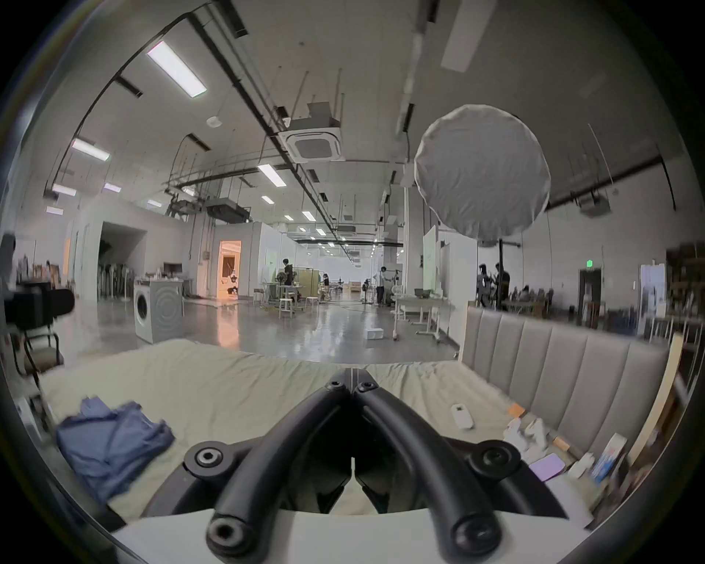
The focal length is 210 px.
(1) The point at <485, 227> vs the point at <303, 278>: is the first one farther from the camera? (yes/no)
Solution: No
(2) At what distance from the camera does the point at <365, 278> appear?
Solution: 7.97m
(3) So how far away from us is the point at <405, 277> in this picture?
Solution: 6.17m
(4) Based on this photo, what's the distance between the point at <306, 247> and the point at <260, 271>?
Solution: 2.08m
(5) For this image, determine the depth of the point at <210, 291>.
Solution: 6.83m
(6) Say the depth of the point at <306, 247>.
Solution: 8.06m
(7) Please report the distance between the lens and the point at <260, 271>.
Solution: 7.03m
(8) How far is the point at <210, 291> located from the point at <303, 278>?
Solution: 3.80m
